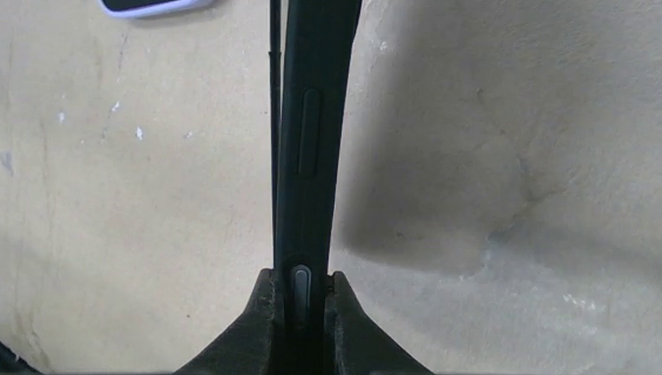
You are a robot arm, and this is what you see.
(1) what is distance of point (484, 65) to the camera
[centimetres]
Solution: 17.0 cm
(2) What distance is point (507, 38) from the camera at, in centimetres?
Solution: 16.5 cm
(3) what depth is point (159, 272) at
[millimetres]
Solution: 283 mm
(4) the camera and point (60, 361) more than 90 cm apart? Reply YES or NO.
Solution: NO
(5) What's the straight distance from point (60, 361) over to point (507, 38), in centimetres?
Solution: 38.3 cm
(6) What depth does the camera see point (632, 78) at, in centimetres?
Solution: 14.9 cm
